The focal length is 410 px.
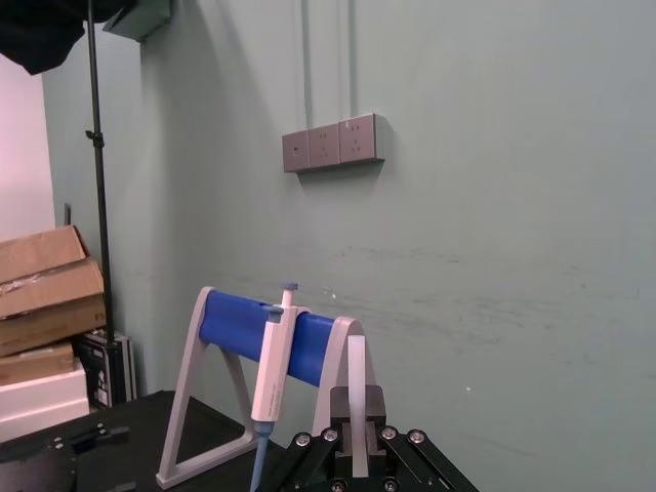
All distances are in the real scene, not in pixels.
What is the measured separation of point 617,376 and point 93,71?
4.390 ft

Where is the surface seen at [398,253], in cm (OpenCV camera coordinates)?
(13.0, 0.2, 79.5)

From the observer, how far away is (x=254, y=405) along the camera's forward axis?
1.366 ft

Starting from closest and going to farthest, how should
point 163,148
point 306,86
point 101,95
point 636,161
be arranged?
point 636,161
point 306,86
point 163,148
point 101,95

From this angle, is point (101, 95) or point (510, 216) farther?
point (101, 95)

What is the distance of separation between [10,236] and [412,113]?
2.43 metres

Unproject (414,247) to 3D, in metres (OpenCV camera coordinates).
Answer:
(0.157, -0.009, 0.769)

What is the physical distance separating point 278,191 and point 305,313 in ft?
2.03

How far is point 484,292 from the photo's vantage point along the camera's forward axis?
68.9 centimetres

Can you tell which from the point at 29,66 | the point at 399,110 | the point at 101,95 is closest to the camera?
the point at 399,110

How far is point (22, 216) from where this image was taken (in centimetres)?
224.3

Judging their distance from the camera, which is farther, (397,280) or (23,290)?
(23,290)

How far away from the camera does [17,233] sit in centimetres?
223.6

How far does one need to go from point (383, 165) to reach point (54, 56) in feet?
3.16

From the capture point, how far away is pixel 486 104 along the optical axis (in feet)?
2.17

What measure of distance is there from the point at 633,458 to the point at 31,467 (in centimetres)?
74.4

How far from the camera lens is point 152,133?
1437mm

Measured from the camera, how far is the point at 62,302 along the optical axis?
1596mm

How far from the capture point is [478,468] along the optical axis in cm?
72.1

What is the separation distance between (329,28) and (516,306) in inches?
26.85

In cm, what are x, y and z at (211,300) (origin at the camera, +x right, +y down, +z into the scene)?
(-17.0, 6.8, 56.9)

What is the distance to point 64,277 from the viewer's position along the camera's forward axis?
5.304 ft

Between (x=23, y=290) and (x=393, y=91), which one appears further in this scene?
(x=23, y=290)
